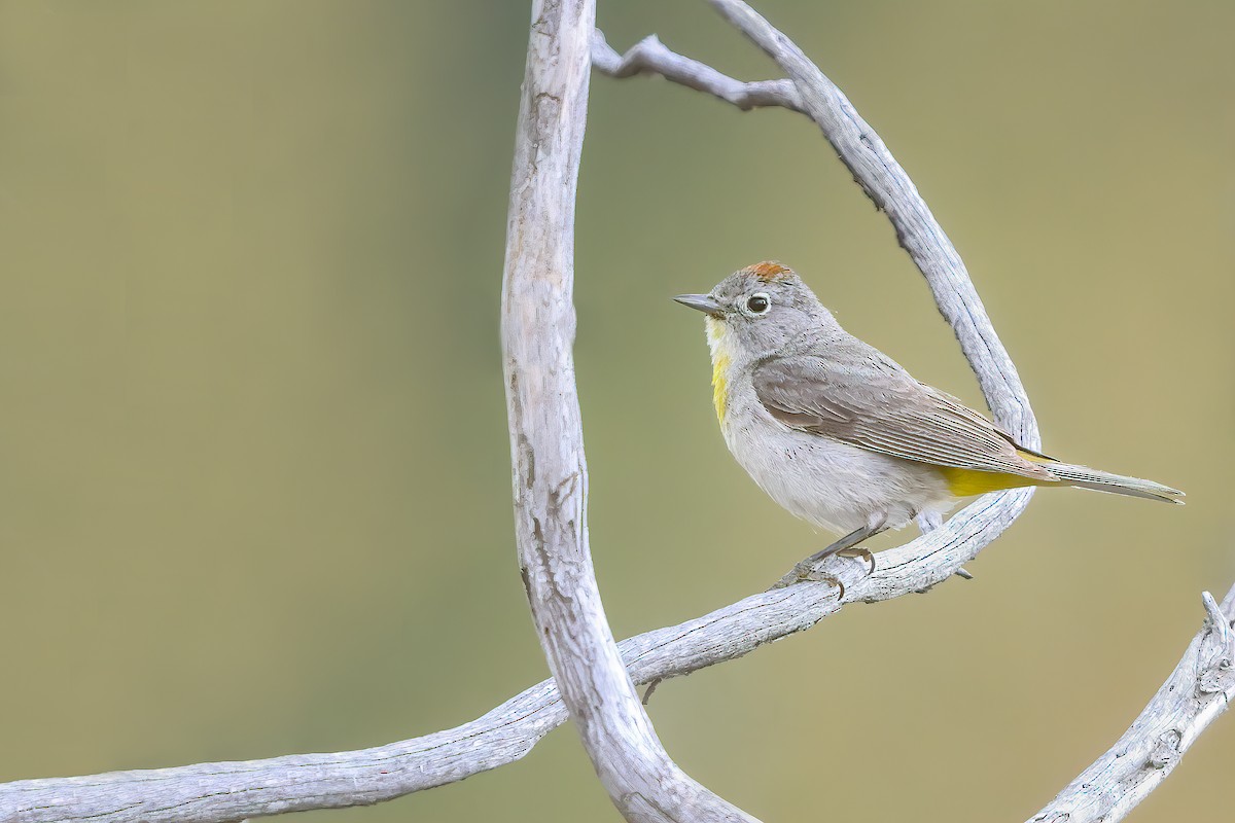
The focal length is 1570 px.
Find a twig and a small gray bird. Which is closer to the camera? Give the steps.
Twig: pixel (691, 73), depth ~ 34.1 cm
Small gray bird: pixel (852, 421), depth ~ 30.7 cm
Compare the depths: 30.7 < 34.1
Answer: small gray bird
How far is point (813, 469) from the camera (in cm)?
30.3
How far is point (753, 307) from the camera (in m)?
0.32
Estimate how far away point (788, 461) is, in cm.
30.4
